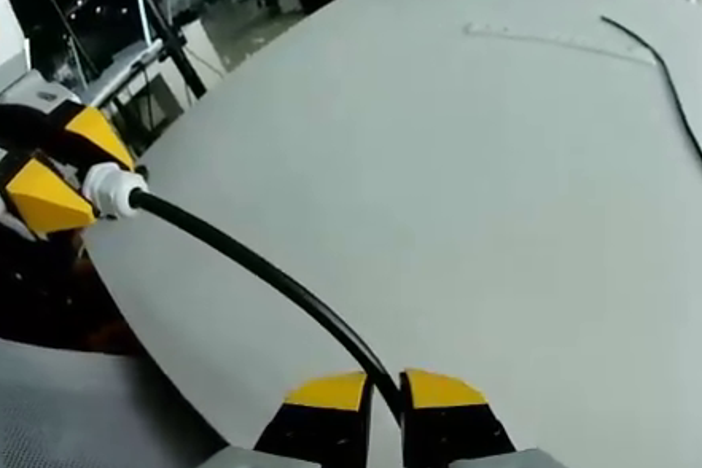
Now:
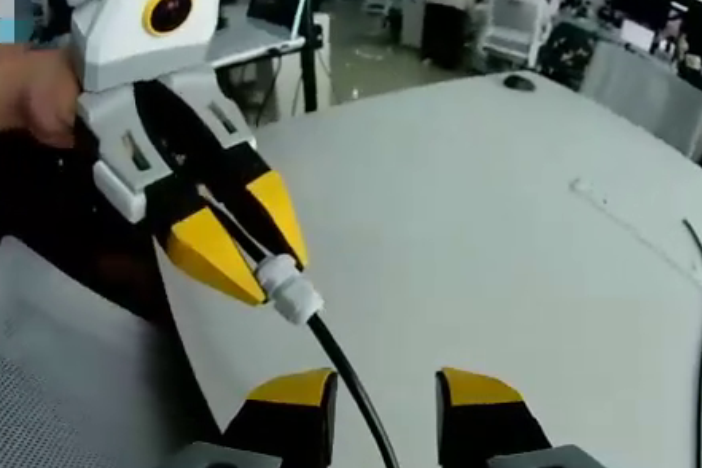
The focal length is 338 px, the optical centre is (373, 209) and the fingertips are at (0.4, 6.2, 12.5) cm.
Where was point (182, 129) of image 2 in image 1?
[18, 124]
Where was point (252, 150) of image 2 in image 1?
[73, 102]
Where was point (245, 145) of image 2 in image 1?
[66, 102]
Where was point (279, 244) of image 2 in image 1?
[100, 158]
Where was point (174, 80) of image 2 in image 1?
[7, 95]
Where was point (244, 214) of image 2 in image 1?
[70, 152]
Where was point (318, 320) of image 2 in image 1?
[151, 201]
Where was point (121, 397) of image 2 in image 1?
[124, 434]
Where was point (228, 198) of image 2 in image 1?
[56, 147]
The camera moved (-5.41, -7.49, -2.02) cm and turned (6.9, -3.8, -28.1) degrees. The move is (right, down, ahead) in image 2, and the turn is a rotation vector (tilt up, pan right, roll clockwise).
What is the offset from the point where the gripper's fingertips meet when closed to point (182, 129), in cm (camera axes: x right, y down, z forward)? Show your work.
Match in image 1: (18, 124)
Lens distortion: too large to triangulate
Depth ≈ 14.8 cm
Right of the camera ≈ -9.7 cm
Down from the camera ≈ -4.1 cm
Offset = (right, down, depth) - fingertips = (-9.7, -4.1, 14.8) - (0.4, 6.2, 12.5) = (-10.1, -10.3, 2.3) cm
Between the fingers? no
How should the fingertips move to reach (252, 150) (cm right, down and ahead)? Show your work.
Match in image 1: (73, 102)
Lens distortion: too large to triangulate
Depth ≈ 15.3 cm
Right of the camera ≈ -5.8 cm
Down from the camera ≈ -2.8 cm
Offset = (right, down, depth) - fingertips = (-5.8, -2.8, 15.3) - (0.4, 6.2, 12.5) = (-6.2, -9.0, 2.8) cm
Between the fingers? no
